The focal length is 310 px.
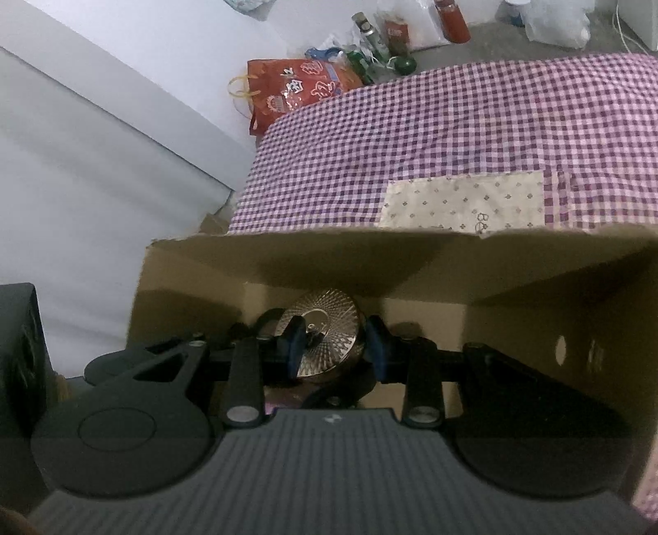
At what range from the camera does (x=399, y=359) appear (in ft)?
0.305

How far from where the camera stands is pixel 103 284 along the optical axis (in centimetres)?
87.4

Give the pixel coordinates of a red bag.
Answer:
(296,90)

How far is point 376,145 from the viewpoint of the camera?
302mm

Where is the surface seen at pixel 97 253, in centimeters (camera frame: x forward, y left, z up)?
(84.3, 82.7, 2.0)

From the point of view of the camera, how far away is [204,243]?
20.4 centimetres

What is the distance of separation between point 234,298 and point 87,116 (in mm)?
997

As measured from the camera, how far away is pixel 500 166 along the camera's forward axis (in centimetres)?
21.7

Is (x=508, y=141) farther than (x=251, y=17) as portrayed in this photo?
No

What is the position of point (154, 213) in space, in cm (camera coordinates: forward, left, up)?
(101.2, 67.8, 17.2)

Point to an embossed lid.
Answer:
(324, 341)

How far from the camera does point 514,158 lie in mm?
210

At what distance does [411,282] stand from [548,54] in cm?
101.8

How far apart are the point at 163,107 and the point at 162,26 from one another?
0.309 meters

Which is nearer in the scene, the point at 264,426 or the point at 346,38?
the point at 264,426

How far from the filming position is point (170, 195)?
1046 millimetres

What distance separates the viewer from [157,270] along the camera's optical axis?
0.780 ft

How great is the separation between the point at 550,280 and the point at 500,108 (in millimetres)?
196

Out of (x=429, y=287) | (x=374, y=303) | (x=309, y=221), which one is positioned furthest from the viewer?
(x=309, y=221)
